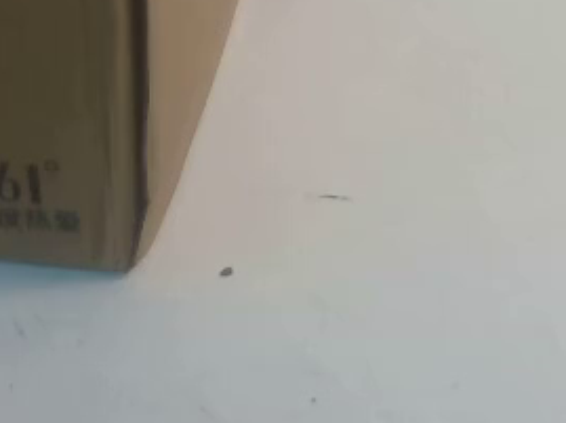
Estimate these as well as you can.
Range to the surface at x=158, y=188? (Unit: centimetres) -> Around 33.3 cm.
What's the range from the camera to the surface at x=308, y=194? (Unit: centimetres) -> Around 37.5 cm.
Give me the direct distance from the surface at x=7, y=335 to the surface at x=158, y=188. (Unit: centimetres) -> My estimate is 5.5 cm.
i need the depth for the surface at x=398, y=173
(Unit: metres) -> Looks like 0.385 m.
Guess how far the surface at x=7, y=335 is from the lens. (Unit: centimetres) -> 32.1 cm from the camera.
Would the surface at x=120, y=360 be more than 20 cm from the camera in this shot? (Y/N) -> Y
